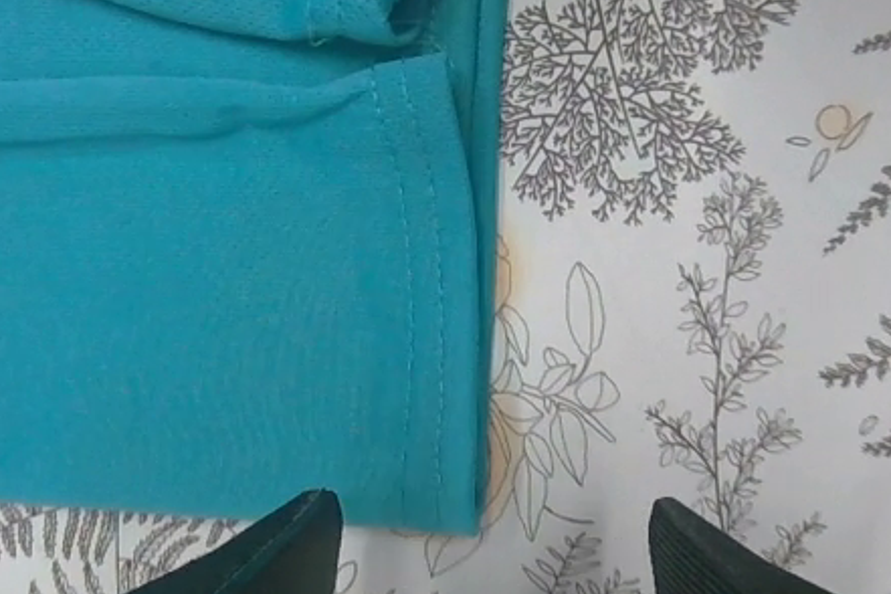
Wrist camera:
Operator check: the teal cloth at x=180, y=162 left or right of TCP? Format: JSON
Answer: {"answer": "left"}
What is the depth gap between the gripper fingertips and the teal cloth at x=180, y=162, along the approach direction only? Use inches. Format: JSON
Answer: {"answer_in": 2.8}
